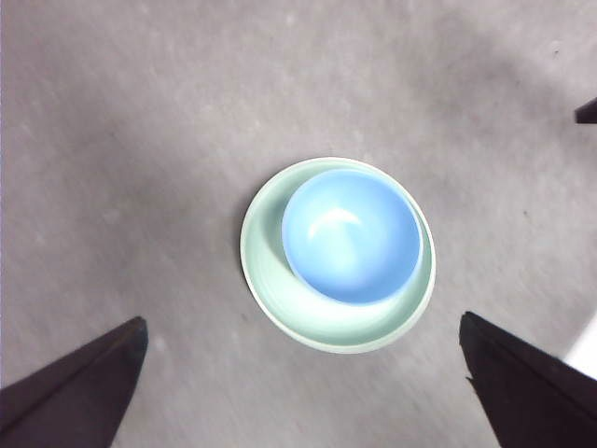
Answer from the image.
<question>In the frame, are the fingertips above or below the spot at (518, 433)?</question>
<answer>Above.</answer>
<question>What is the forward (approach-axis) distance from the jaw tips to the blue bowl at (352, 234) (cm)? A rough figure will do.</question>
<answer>32 cm.</answer>
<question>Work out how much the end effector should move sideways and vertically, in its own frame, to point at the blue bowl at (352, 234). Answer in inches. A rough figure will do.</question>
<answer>Right: 2 in, down: 4 in.</answer>
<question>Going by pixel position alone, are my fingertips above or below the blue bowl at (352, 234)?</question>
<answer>Below.</answer>
